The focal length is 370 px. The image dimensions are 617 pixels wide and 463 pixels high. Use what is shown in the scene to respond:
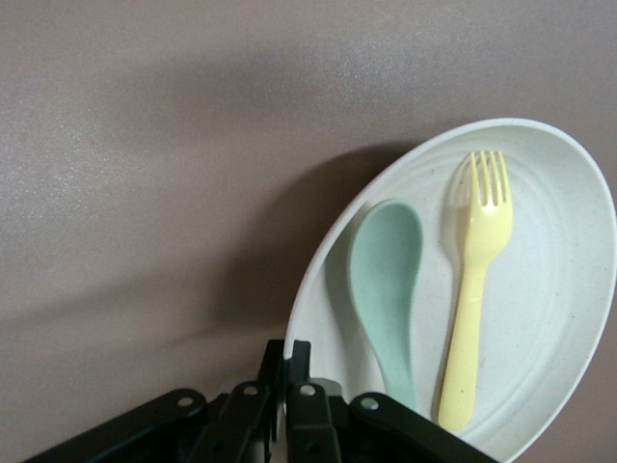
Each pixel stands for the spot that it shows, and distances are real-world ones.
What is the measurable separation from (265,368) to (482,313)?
14.6cm

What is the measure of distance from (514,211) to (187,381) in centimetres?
19.4

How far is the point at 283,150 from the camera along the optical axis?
0.170m

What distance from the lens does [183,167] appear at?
0.158 meters

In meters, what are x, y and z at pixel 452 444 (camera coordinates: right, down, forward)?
(0.035, 0.052, 0.093)

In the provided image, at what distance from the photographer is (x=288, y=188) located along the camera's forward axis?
0.572 ft

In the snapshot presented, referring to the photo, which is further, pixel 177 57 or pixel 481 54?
pixel 481 54

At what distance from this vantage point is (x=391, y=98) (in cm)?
17.9

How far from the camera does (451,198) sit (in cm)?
18.8

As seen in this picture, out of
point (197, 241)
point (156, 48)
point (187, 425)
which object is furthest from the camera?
point (197, 241)

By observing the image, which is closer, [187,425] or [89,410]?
[187,425]

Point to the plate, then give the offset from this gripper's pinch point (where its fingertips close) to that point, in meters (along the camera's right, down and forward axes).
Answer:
(568, 288), offset (0.167, -0.030, 0.062)

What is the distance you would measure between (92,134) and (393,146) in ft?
0.437

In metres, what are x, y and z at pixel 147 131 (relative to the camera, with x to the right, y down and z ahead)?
(-0.067, -0.042, 0.151)

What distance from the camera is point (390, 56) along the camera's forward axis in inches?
6.86

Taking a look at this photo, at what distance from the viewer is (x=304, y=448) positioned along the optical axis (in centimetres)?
8.5

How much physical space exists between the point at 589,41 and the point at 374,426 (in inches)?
9.23

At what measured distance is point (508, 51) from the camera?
192 mm
